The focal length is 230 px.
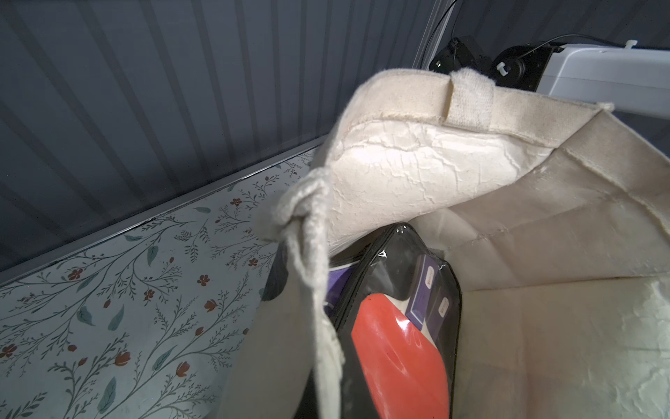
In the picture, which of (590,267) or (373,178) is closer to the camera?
(373,178)

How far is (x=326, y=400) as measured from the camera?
6.0 cm

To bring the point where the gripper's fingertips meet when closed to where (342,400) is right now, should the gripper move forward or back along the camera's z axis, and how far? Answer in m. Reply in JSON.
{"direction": "back", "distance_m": 0.034}

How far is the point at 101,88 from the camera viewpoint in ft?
0.950

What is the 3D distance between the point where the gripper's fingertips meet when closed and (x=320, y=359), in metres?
0.028

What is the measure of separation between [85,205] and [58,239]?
0.068 meters

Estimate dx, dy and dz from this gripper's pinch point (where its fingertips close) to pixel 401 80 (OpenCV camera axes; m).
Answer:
(0.035, -0.113, 0.027)

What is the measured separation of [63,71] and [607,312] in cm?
57.8

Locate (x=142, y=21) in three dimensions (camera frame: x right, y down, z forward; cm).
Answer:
(-22.7, -20.6, 27.6)

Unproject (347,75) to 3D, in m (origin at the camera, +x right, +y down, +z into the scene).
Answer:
(0.030, -0.288, 0.543)

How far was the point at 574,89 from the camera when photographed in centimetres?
28.7

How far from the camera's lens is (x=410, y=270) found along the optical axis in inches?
10.08

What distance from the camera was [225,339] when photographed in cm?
31.9

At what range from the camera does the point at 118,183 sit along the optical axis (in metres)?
0.371

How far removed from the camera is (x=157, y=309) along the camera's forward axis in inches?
12.86

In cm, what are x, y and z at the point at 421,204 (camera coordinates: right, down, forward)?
(6.5, -0.3, 17.6)

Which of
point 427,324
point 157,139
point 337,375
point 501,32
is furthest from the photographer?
point 501,32

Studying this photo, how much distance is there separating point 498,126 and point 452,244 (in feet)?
0.629

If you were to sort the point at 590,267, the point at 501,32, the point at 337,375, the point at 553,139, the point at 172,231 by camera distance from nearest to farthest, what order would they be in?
the point at 337,375 < the point at 553,139 < the point at 590,267 < the point at 172,231 < the point at 501,32

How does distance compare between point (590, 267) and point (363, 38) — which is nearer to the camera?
point (590, 267)

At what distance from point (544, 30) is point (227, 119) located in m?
0.672

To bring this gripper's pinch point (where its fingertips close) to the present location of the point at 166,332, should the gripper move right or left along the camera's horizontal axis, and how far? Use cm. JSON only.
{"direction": "left", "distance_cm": 22.6}

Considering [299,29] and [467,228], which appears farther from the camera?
[299,29]

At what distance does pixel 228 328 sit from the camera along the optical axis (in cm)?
32.6

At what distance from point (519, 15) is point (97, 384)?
0.937m

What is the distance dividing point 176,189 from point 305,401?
487mm

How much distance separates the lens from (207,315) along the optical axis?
33.2 cm
